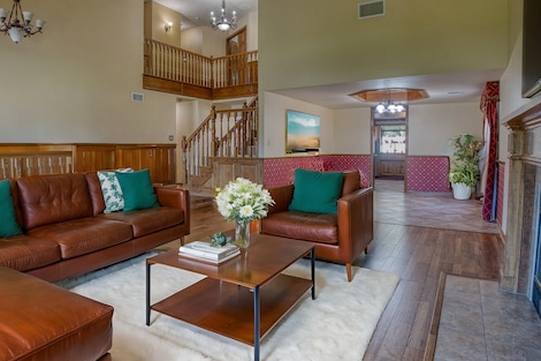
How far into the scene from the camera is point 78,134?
21.5 feet

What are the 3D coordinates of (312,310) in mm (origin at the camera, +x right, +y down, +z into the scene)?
(280, 898, 2557)

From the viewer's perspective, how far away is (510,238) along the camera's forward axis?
3.05 m

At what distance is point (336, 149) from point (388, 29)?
4.83m

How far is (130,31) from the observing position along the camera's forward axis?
735 cm

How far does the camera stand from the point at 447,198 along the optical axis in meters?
8.06

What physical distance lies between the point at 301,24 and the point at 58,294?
5.60m

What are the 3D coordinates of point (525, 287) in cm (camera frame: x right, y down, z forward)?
(194, 81, 298)

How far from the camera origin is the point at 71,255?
2684 mm

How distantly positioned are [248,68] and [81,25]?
3.98 m

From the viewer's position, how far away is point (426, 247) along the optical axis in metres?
4.25

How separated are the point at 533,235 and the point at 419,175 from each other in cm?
633

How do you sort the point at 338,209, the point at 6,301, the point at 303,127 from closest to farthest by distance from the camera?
the point at 6,301
the point at 338,209
the point at 303,127

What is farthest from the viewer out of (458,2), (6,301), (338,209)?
(458,2)

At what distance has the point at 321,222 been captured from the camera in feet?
10.8

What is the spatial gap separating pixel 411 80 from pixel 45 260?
17.4 ft

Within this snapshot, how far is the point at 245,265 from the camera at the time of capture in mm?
2197

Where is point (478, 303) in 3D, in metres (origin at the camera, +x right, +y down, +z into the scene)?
(1.52, 0.90, 2.83)

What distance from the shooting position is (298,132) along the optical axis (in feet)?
25.6

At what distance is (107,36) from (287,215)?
19.2 feet

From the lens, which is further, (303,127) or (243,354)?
(303,127)

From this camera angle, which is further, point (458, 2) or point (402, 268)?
point (458, 2)

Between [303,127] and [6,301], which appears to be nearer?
[6,301]
